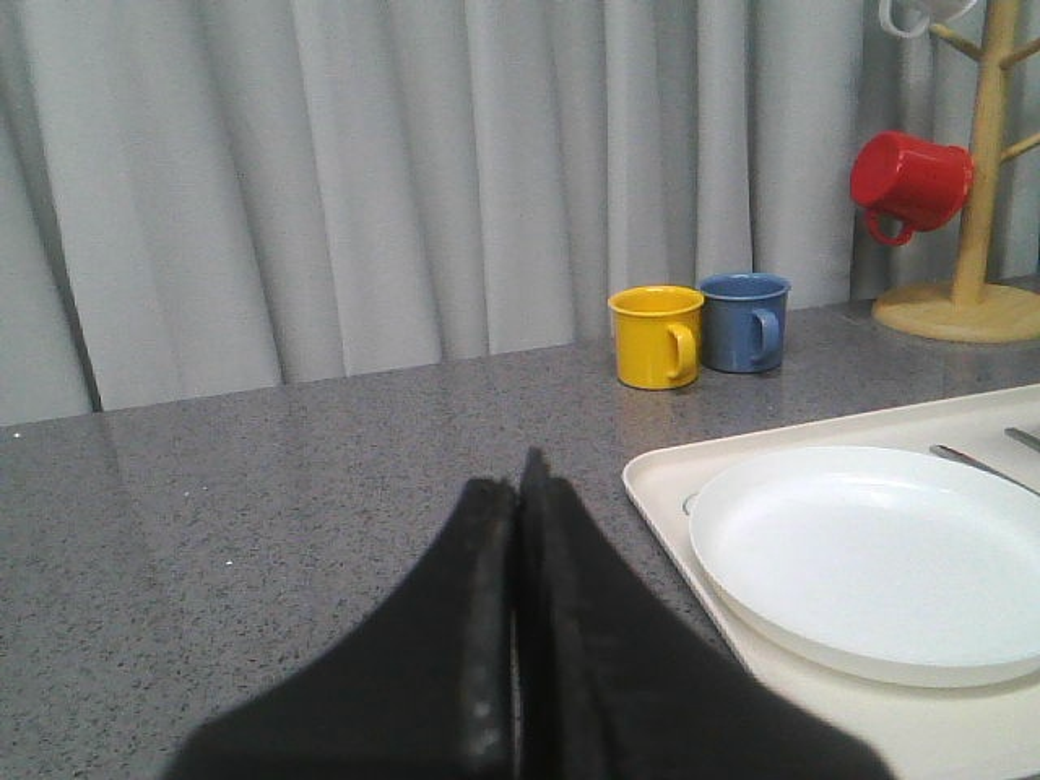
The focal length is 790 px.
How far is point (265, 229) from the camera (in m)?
0.702
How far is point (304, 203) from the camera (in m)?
0.700
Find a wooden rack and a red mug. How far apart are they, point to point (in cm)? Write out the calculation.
Wooden rack: at (979, 195), depth ≈ 70.4 cm
Red mug: at (909, 182), depth ≈ 67.4 cm
Offset in the image plane ≈ 7.6 cm
Depth offset = 70.4 - 67.4 = 3.0 cm
Distance = √(offset in the image plane² + depth offset²) = √(7.6² + 3.0²) = 8.2 cm
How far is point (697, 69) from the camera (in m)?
0.739
